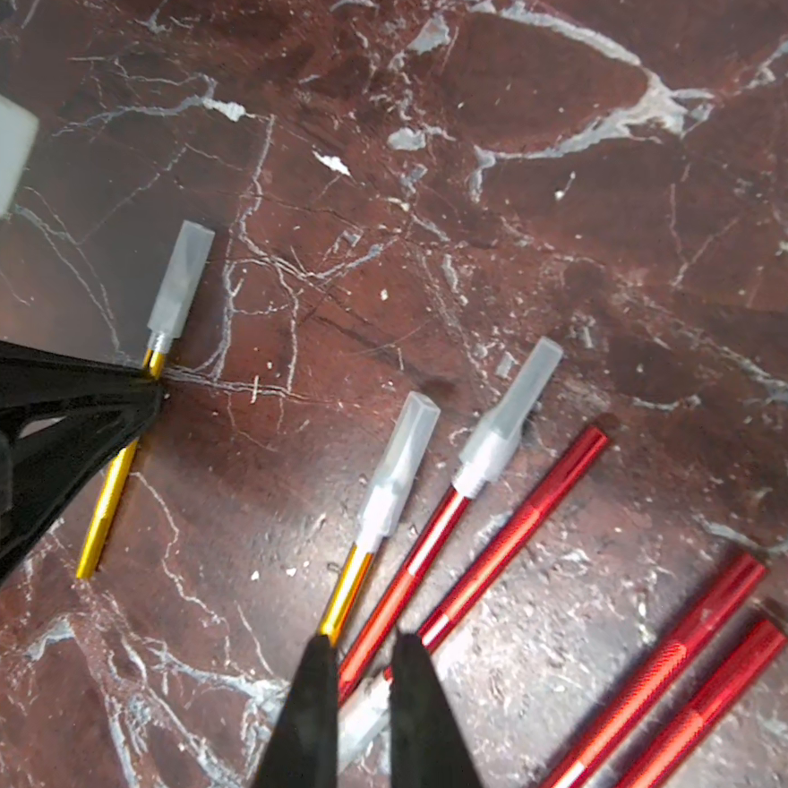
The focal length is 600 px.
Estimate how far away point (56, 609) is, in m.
0.26
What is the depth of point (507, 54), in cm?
18.4
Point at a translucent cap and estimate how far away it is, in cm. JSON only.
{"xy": [490, 449], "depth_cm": 16.9}
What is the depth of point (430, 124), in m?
0.19
